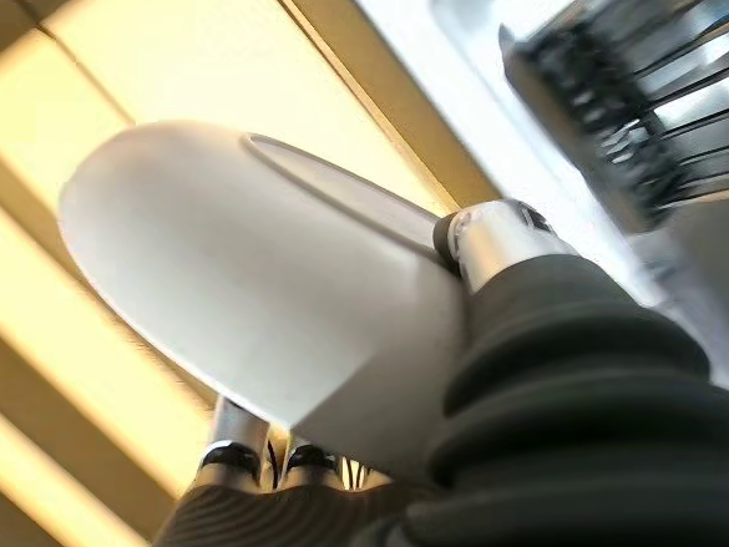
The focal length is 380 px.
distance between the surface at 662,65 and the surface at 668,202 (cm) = 12
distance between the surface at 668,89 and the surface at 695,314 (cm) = 23
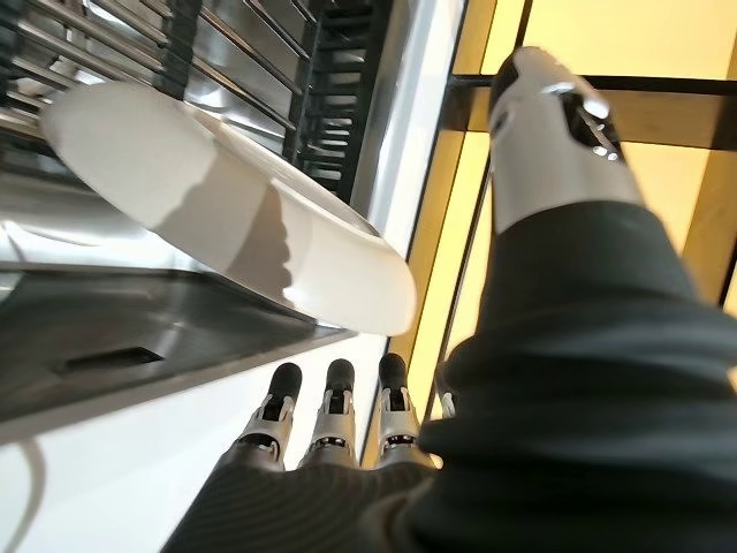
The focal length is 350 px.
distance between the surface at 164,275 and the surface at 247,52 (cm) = 25
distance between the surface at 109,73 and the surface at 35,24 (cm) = 3
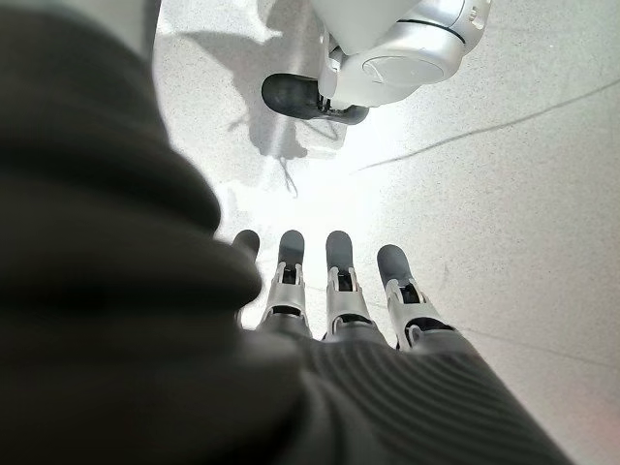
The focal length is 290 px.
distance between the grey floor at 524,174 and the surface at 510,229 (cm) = 10
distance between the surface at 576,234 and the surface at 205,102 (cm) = 70
